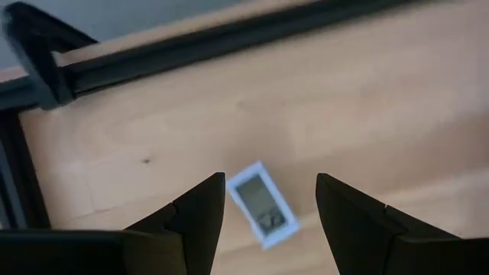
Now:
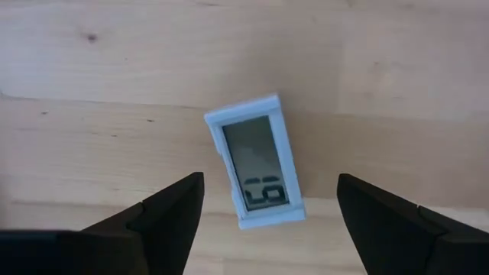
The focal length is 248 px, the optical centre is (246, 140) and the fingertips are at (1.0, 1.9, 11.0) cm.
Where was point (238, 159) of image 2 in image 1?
[250, 203]
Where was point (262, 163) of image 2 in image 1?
[264, 202]
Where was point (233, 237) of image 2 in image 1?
[260, 260]
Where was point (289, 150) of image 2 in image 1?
[277, 190]
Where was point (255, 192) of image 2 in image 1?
[266, 222]
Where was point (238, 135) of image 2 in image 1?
[246, 189]
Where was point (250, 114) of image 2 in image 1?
[248, 176]
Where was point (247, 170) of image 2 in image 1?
[256, 209]
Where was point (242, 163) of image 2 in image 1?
[252, 205]
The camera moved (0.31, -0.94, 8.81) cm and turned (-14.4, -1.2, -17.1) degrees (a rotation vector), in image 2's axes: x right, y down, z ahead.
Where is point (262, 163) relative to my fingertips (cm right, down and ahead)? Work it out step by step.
In image 1: (264, 202)
Lens distortion: small
Corrected for the turn = (264, 202) rotated by (14.4, 1.2, 17.1) degrees = (259, 143)
Disparity in y = 143 - 163 = -20 px
Pixels from centre = 143 - 140 = 3 px
Depth = (focal length * move down - pixels from centre * move ahead) / disparity = (248 * (-0.94) - 3 * 8.81) / (-20) = (-233.12 - 26.43) / (-20) = -259.55 / (-20) = 13.0 cm
Right of the camera = (x - centre x) * depth / focal length = (262 - 246) * 13.0 / 248 = 0.8 cm
Down from the camera = (y - centre y) * depth / focal length = (163 - 140) * 13.0 / 248 = 1.2 cm
From the fingertips = (right, down, depth) - fingertips = (0.8, 1.2, 13.0) - (1.0, 1.9, 11.0) = (-0.2, -0.7, 2.0) cm
Is that point where the fingertips would close? no
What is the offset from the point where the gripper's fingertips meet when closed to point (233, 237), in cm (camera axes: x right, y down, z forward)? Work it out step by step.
In image 1: (260, 260)
Lens distortion: small
Corrected for the turn = (260, 260) rotated by (14.4, 1.2, 17.1) degrees = (240, 191)
Disparity in y = 191 - 237 = -46 px
Pixels from centre = 191 - 140 = 51 px
Depth = (focal length * move down - pixels from centre * move ahead) / disparity = (248 * (-0.94) - 51 * 8.81) / (-46) = (-233.12 - 449.31) / (-46) = -682.43 / (-46) = 14.8 cm
Right of the camera = (x - centre x) * depth / focal length = (233 - 246) * 14.8 / 248 = -0.8 cm
Down from the camera = (y - centre y) * depth / focal length = (237 - 140) * 14.8 / 248 = 5.8 cm
From the fingertips = (right, down, depth) - fingertips = (-0.8, 5.8, 14.8) - (1.0, 1.9, 11.0) = (-1.8, 3.9, 3.8) cm
Is that point where the fingertips would close? no
